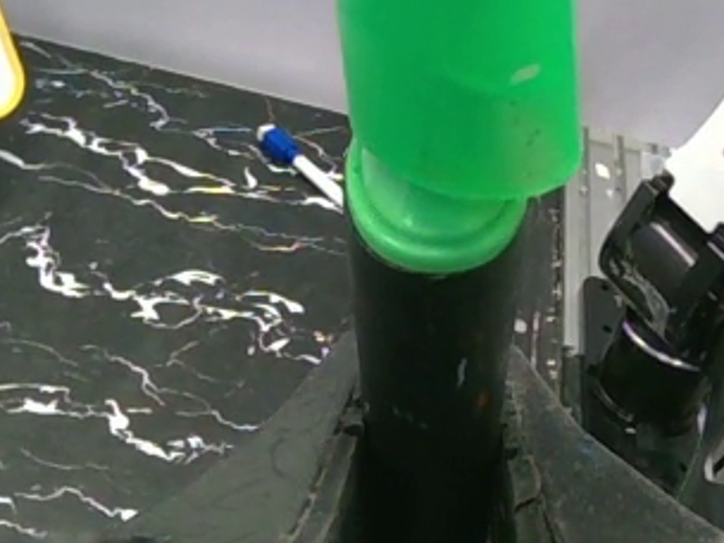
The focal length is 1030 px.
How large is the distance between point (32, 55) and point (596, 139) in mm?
439

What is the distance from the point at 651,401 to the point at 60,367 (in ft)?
1.03

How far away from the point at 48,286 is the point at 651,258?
33.2 cm

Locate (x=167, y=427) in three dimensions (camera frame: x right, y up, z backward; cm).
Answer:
(-9.7, -7.9, -53.6)

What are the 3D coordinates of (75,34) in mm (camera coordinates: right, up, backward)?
(-226, 189, -833)

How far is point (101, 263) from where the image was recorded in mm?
619

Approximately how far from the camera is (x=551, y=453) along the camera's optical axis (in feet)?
0.33

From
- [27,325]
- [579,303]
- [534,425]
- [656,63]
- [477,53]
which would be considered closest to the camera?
[477,53]

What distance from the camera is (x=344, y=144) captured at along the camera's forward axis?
75.8 cm

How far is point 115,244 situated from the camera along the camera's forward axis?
63.3cm

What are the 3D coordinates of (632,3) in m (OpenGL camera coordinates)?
(0.204, 0.201, -0.753)

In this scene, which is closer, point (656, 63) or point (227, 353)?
point (227, 353)

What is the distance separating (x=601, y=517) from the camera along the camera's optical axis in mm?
80

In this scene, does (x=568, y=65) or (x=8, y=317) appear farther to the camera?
(x=8, y=317)

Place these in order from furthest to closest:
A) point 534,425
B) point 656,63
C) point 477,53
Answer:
point 656,63 > point 534,425 > point 477,53

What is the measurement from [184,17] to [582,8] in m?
0.31

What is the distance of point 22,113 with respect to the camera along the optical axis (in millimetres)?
714

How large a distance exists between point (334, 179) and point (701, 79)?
0.30 meters

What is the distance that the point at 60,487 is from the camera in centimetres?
49.9

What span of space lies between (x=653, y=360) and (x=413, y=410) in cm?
46.5

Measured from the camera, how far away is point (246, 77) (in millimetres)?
827

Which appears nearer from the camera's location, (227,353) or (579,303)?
(227,353)

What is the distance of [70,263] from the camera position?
2.016 ft
